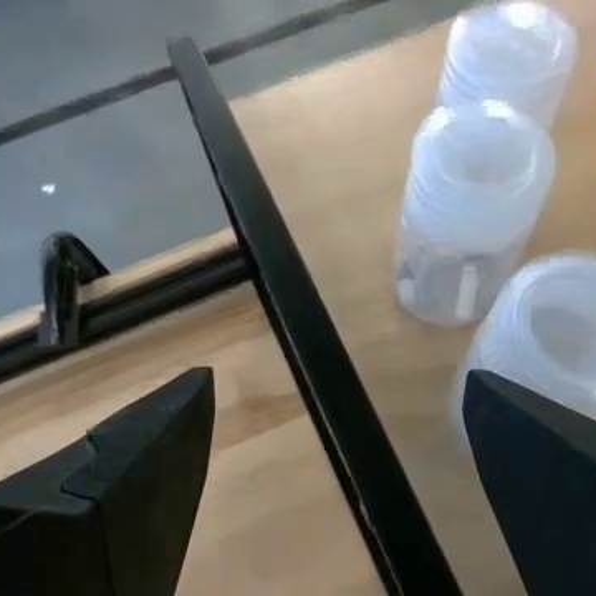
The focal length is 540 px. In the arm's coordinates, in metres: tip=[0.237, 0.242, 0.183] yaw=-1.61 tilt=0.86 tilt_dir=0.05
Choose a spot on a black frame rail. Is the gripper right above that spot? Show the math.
Black frame rail: at (297, 331)
Where the gripper would land: (353, 417)
Gap right in the image ≈ -0.013 m
Gap up in the image ≈ 0.022 m
Image right, in the arm's axes = (cos(yaw), sin(yaw)) = (cos(-1.61), sin(-1.61)) = (-0.039, -0.999)
Image up, in the arm's axes = (-sin(yaw), cos(yaw)) = (0.999, -0.039)
Move = gap right × image right + gap up × image up = -0.013 × (-0.039, -0.999) + 0.022 × (0.999, -0.039) = (0.022, 0.012) m
New position = tip + move = (0.237, 0.242) + (0.022, 0.012) = (0.259, 0.254) m
Distance to move = √(0.022² + 0.012²) = 0.025 m
Lined up (within 0.02 m)? 0.025 ≥ 0.02, so no
